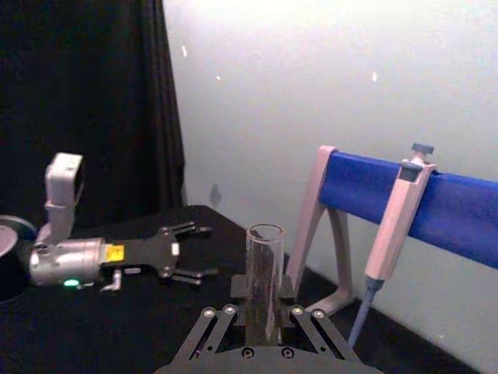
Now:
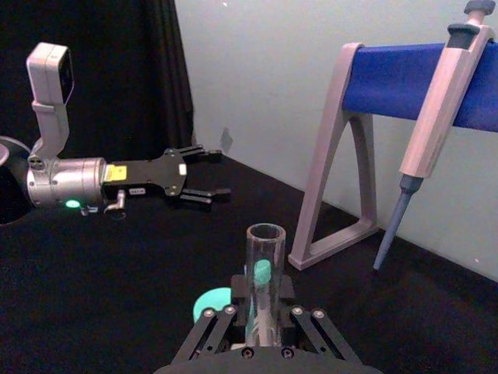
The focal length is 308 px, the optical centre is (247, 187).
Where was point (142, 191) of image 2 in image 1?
[137, 270]
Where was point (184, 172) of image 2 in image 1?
[176, 252]
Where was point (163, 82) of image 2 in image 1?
[158, 139]
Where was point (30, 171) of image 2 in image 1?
[35, 254]
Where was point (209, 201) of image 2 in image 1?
[199, 282]
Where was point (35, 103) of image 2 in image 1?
[48, 204]
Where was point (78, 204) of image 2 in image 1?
[76, 283]
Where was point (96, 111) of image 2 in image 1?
[91, 165]
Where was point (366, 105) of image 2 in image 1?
[339, 203]
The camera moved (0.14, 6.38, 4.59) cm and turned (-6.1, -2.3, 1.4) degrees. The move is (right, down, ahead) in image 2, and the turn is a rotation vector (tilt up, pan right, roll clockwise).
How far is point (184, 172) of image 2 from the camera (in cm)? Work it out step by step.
Match in image 1: (176, 252)
Lens distortion: small
Without the rotation = (176, 252) rotated by (6.1, 2.3, -1.4) degrees = (191, 219)
Parallax in y = 219 − 172 = 47 px
Pixels from centre = 219 − 187 = 32 px
Depth = (focal length × move down − pixels from centre × move ahead) / parallax = (308 × 6.38 − 32 × 4.59) / 47 = (1965.04 − 146.88) / 47 = 1818.16 / 47 = 38.7 cm
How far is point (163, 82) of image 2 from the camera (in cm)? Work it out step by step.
Match in image 1: (158, 139)
Lens distortion: small
Without the rotation = (158, 139) rotated by (6.1, 2.3, -1.4) degrees = (168, 108)
Parallax in y = 108 − 82 = 26 px
Pixels from centre = 108 − 187 = -79 px
Depth = (focal length × move down − pixels from centre × move ahead) / parallax = (308 × 6.38 − (-79) × 4.59) / 26 = (1965.04 − (-362.61)) / 26 = 2327.65 / 26 = 89.5 cm
